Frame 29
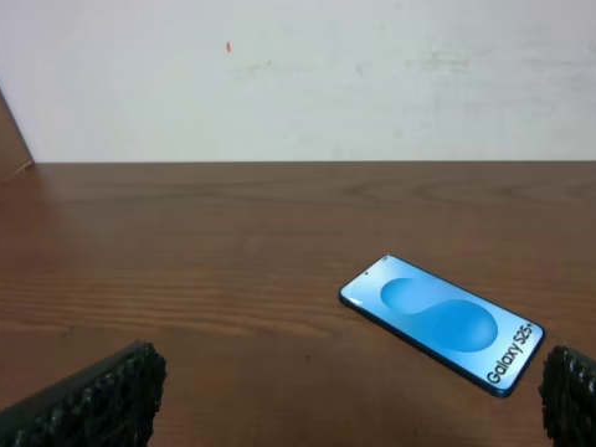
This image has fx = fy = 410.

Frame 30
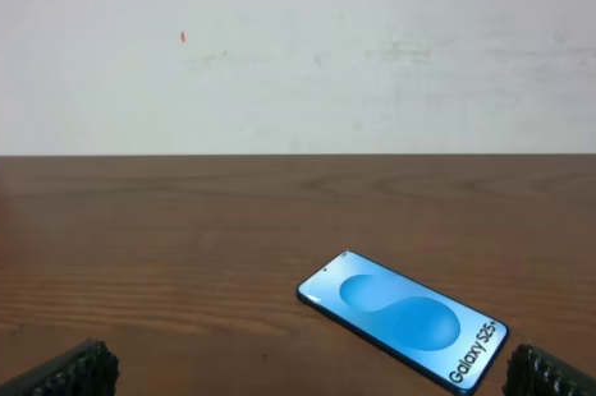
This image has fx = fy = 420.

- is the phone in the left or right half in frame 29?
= right
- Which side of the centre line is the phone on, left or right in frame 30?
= right
